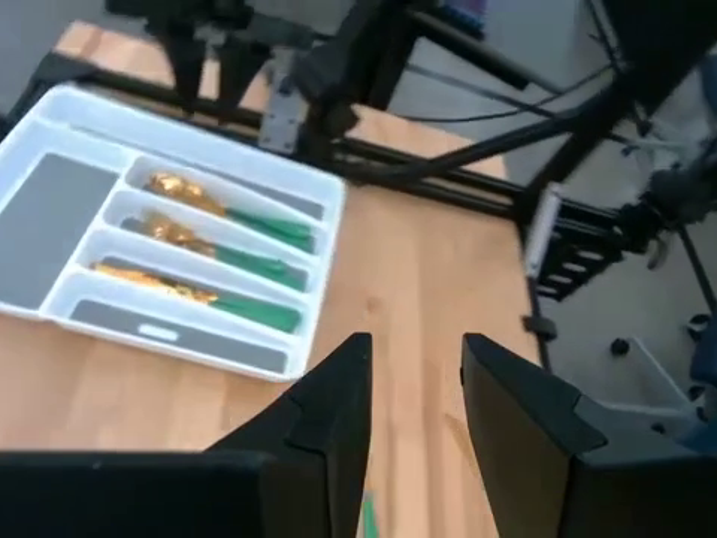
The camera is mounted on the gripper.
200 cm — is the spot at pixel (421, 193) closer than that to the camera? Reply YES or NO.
YES

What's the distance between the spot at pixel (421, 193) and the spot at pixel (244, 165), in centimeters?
approx 28.1 cm

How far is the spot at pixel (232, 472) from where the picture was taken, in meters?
About 0.035 m.

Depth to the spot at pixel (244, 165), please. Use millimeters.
It's roughly 672 mm from the lens.

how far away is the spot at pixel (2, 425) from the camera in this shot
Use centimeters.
Roughly 45.1 cm.

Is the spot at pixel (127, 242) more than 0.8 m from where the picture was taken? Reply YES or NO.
NO

